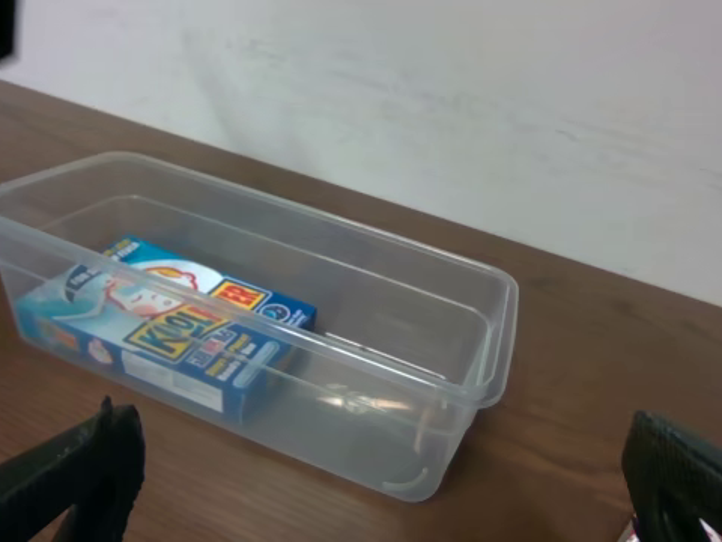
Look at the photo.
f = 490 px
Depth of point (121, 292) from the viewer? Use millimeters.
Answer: About 291 millimeters.
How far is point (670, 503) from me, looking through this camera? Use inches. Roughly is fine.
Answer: About 3 inches.
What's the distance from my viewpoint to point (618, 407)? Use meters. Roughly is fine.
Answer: About 0.37 meters.
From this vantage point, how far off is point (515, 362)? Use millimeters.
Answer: About 400 millimeters.
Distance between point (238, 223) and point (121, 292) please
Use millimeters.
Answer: About 105 millimeters.
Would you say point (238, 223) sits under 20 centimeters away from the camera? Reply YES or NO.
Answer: NO.
